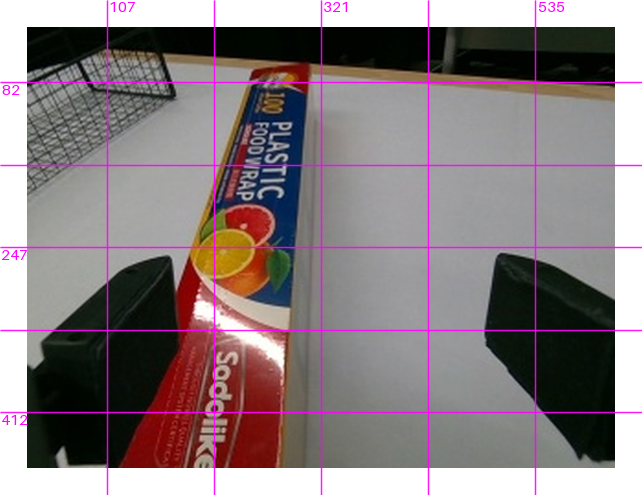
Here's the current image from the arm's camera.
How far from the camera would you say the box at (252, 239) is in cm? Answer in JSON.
{"answer_cm": 18.6}
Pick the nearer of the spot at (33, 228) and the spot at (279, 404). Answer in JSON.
{"answer": "spot at (279, 404)"}
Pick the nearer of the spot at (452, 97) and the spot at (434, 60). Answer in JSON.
{"answer": "spot at (452, 97)"}
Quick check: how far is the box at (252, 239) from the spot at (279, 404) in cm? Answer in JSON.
{"answer_cm": 8.1}
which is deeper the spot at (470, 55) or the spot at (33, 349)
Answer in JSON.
{"answer": "spot at (470, 55)"}
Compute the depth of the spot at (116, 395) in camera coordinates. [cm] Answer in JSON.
{"answer_cm": 6.3}
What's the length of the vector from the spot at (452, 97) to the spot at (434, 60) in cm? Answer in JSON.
{"answer_cm": 168.2}
